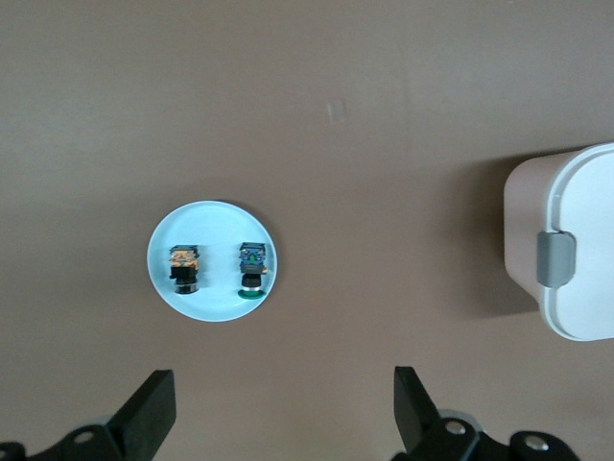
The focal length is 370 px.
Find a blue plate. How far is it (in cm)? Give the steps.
Position in the image: (216, 226)
Endpoints: (148, 261), (276, 261)
Apparent size = 276 − 148 = 128 px
Actual size ≈ 18.5 cm
Depth = focal length × actual size ÷ apparent size = 370 × 18.5 ÷ 128 = 53.5 cm
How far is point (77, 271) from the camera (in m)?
0.548
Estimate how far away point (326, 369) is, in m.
0.611
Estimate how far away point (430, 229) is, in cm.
55.8
